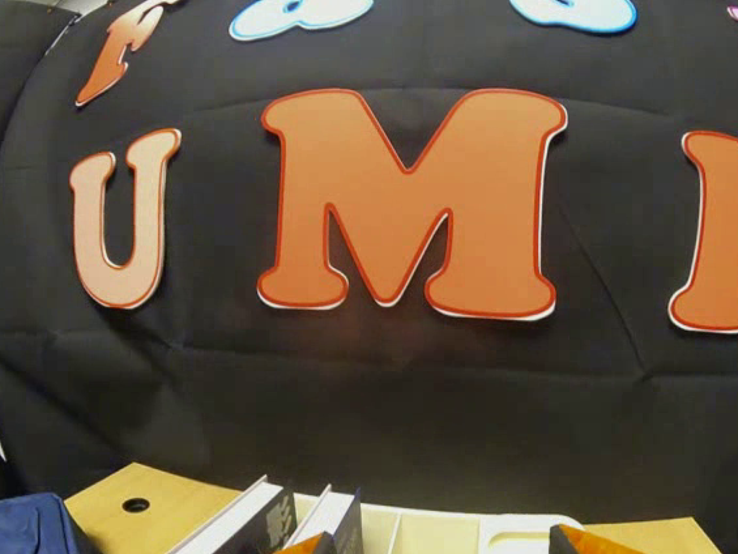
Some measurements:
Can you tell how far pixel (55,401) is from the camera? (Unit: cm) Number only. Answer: 64.4
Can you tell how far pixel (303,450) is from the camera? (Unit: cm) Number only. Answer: 53.4
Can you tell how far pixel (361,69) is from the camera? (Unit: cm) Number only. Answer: 44.6
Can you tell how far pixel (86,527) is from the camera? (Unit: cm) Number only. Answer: 46.0
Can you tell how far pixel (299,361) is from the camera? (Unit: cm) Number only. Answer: 50.0
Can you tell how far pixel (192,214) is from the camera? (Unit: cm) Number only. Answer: 50.6
